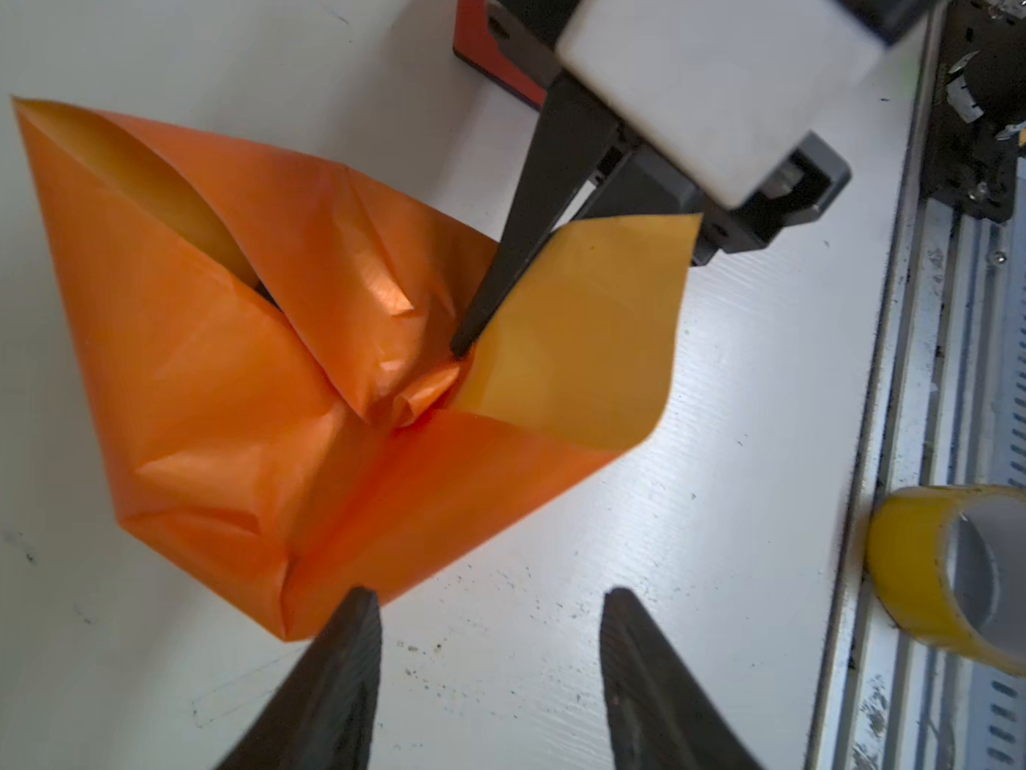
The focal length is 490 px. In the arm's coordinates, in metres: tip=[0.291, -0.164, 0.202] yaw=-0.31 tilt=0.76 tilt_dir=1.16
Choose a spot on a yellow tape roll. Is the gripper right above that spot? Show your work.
Yellow tape roll: at (985, 584)
Going straight down, the gripper lands at: (453, 537)
Offset right in the image ≈ 0.339 m
Offset up in the image ≈ -0.031 m
Image right, in the arm's axes = (cos(yaw), sin(yaw)) = (cos(-0.31), sin(-0.31)) = (0.952, -0.305)
Image up, in the arm's axes = (-sin(yaw), cos(yaw)) = (0.305, 0.952)
Move = offset right × image right + offset up × image up = 0.339 × (0.952, -0.305) + (-0.031) × (0.305, 0.952) = (0.313, -0.133) m
Target = tip + move = (0.291, -0.164) + (0.313, -0.133) = (0.604, -0.297) m
Distance to move = √(0.313² + (-0.133)²) = 0.340 m
Lined up (within 0.02 m)? 0.340 ≥ 0.02, so no
